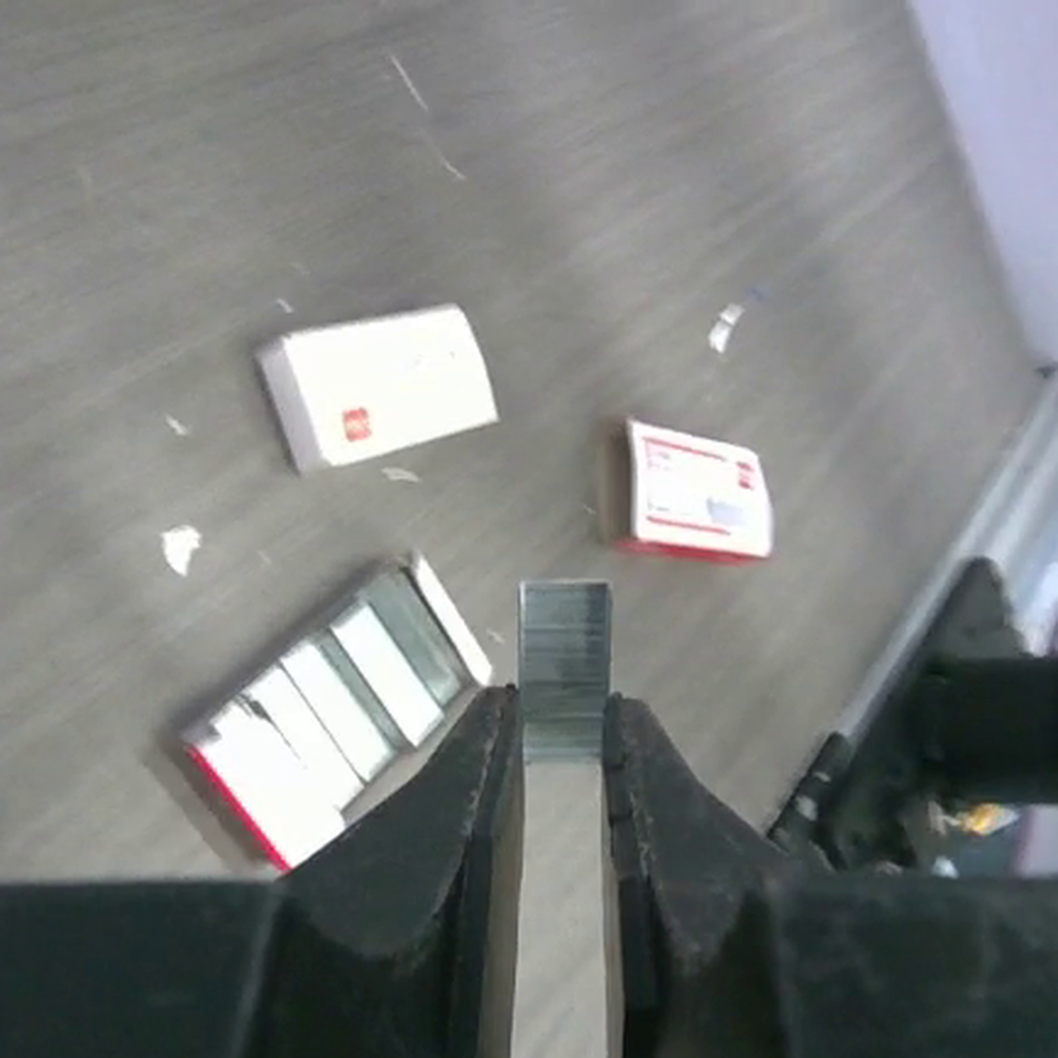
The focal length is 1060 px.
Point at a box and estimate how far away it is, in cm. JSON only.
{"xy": [377, 384], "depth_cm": 26.2}
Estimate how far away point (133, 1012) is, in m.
0.031
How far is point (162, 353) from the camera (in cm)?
24.1
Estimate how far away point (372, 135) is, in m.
0.294
